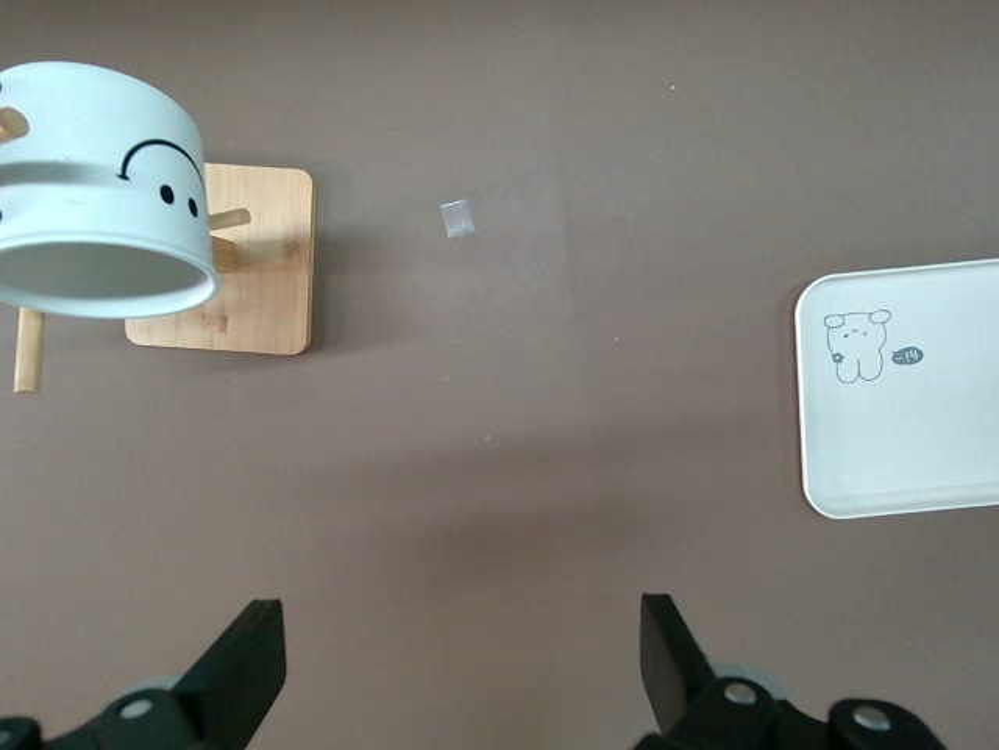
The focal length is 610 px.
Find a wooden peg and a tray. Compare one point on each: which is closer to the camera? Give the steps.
Wooden peg: at (28, 321), depth ≈ 30.1 cm
Tray: at (899, 342), depth ≈ 53.5 cm
Compare the depths: 30.1 < 53.5
Closer: wooden peg
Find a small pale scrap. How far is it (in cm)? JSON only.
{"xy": [456, 211], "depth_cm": 52.8}
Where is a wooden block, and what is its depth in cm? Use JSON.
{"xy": [258, 313], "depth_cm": 52.5}
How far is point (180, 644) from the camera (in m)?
0.565
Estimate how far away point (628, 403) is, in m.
0.542
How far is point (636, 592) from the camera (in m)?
0.558
